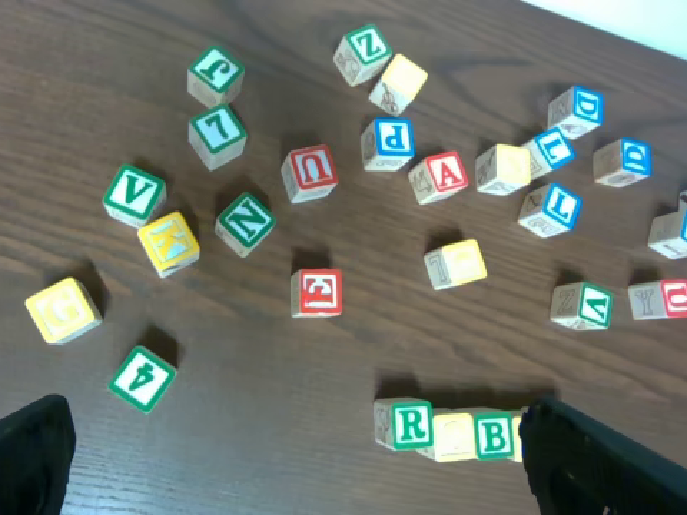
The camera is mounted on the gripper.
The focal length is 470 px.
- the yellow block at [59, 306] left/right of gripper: Left
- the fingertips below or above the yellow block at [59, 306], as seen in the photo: Below
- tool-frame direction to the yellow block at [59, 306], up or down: Down
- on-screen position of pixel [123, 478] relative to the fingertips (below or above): Below
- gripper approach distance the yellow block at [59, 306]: 6.4 inches
